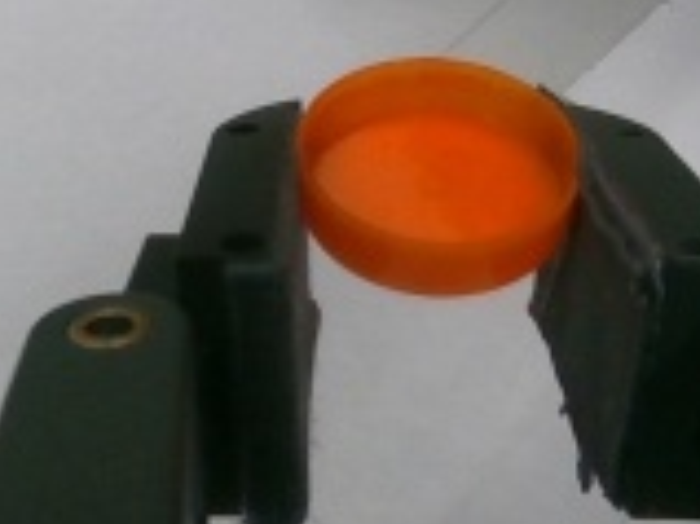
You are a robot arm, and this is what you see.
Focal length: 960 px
Which has more distance from the camera: point (121, 341) or the orange cap at (438, 169)?
Answer: The orange cap at (438, 169) is further.
Let me know the depth of point (495, 429).
Answer: The depth is 17.1 cm.
Length of the straight line joining point (495, 429) and the orange cap at (438, 169)?
Answer: Around 7.8 cm, point to point.
For this image, is the camera closer to point (605, 446) or not, when compared with point (530, 385)? Yes or no?
Answer: yes
